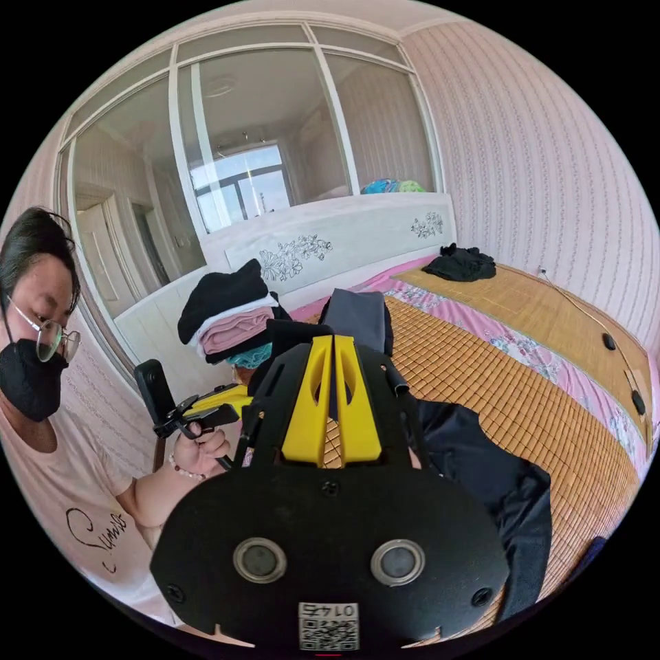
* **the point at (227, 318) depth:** 50.2 centimeters
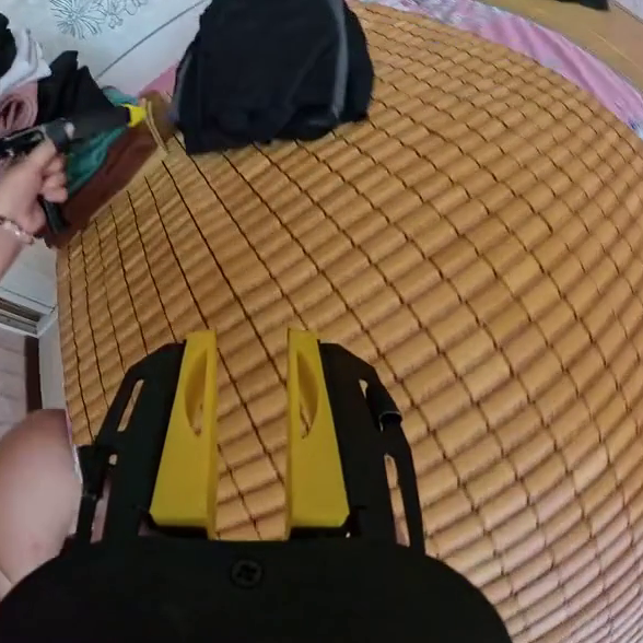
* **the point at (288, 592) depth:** 3.9 centimeters
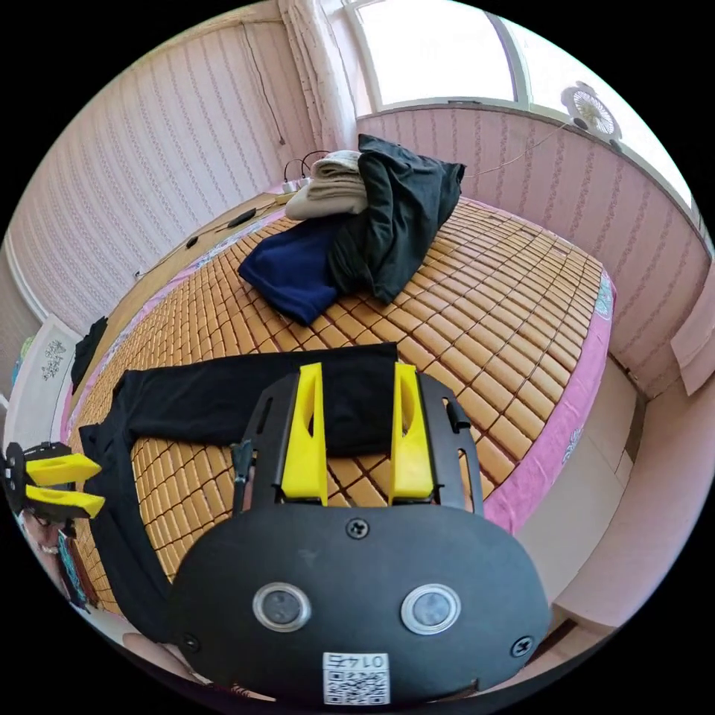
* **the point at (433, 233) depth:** 32.3 centimeters
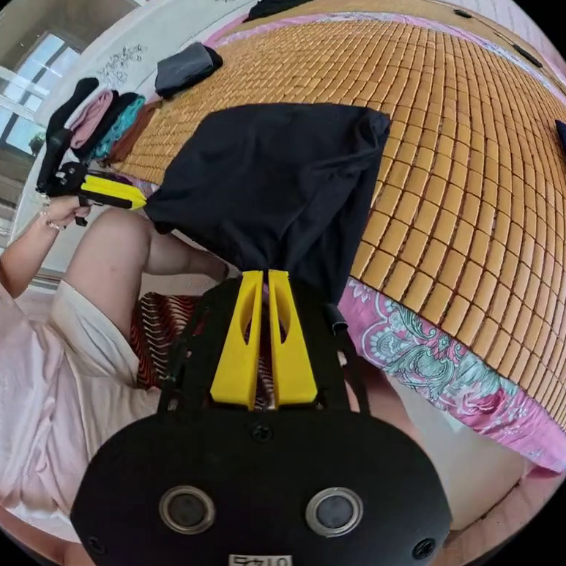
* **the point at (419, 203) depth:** 21.7 centimeters
